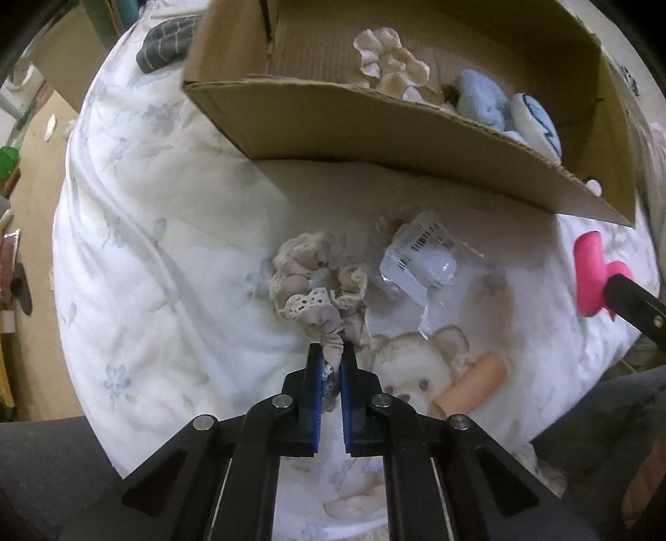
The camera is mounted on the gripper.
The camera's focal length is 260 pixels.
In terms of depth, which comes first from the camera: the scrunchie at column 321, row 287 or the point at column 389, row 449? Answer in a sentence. Weighing the scrunchie at column 321, row 287 against the point at column 389, row 449 for camera distance, the nearer is the point at column 389, row 449.
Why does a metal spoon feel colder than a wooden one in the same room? Metal conducts heat away from your hand faster than wood does.
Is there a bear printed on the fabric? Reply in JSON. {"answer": "yes"}
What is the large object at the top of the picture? An open cardboard box
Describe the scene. A black two-jawed gripper holds a beige, lace-trimmed scrunchie over a pale fabric printed with flowers and a bear. An open cardboard box with a few soft items inside sits beyond it. A clear plastic packet with a barcode label, a tan cylinder and a bright pink object lie nearby.
